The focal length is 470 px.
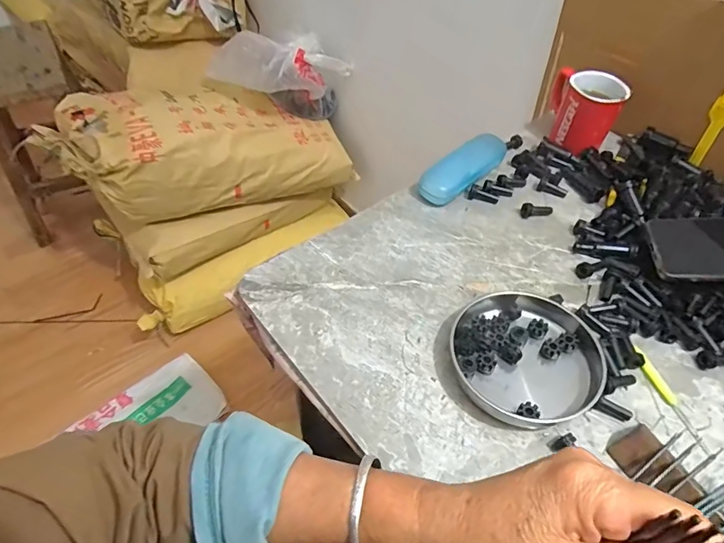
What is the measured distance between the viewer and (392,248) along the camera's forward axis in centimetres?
55.6

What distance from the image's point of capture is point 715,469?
1.338ft

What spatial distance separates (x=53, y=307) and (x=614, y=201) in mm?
1567

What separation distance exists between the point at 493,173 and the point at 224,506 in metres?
0.528

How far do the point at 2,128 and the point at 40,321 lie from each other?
565mm

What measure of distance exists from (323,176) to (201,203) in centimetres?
32.2

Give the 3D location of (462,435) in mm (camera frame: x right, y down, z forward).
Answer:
(89, 146, 415)

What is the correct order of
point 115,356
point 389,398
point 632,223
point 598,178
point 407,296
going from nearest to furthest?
point 389,398 → point 407,296 → point 632,223 → point 598,178 → point 115,356

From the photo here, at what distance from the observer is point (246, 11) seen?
1424 millimetres

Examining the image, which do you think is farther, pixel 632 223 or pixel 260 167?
pixel 260 167

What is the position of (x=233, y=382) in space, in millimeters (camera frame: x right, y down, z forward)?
(-372, 322, 1360)

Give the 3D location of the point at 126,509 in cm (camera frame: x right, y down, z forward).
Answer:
(-12.6, 12.7, 24.9)

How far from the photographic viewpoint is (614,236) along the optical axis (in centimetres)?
56.8

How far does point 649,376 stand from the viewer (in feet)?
1.498

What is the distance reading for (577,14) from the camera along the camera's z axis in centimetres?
70.8

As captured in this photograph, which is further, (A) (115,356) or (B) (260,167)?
(A) (115,356)

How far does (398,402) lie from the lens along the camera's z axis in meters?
0.434

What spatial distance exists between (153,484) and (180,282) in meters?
1.085

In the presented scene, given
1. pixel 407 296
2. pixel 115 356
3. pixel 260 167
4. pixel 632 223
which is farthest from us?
pixel 115 356

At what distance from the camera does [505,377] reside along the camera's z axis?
455mm

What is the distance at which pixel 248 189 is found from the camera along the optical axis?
47.52 inches

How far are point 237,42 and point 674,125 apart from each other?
37.46 inches
